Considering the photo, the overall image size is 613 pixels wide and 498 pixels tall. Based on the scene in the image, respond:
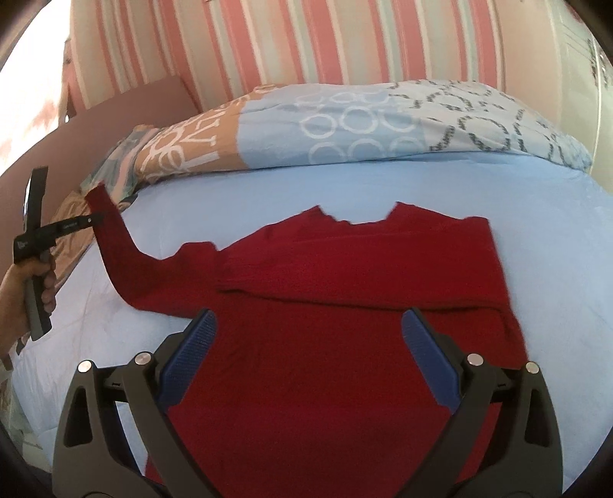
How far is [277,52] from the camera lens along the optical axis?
3.645 ft

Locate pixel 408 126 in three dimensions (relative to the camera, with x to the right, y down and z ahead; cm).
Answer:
(24.5, -28.5, 48.2)

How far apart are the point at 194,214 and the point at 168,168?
360 mm

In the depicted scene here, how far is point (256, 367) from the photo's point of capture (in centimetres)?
22.5

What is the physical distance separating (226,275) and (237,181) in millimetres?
362

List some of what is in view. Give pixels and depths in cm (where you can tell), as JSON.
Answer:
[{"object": "dark red knitted sweater", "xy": [345, 314], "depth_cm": 25.6}, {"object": "pink striped wall", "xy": [345, 42]}, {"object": "light blue bed sheet", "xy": [383, 184], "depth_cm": 46.2}, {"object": "pillow", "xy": [345, 126], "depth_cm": 52.3}]

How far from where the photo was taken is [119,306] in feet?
1.101

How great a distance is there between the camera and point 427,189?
0.419m

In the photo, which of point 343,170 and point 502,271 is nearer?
point 502,271

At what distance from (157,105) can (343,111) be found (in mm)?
1346

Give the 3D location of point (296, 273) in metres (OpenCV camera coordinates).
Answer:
(-0.014, 0.038, 0.313)

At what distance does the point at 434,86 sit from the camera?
61.7 centimetres

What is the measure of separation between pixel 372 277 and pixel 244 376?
190 mm

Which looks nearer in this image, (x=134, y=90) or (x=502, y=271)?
(x=502, y=271)

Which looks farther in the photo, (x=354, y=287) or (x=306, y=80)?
(x=306, y=80)

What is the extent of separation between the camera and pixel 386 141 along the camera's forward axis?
50.6 centimetres

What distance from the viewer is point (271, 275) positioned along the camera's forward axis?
12.60 inches

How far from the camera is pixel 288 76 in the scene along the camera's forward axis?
4.020ft
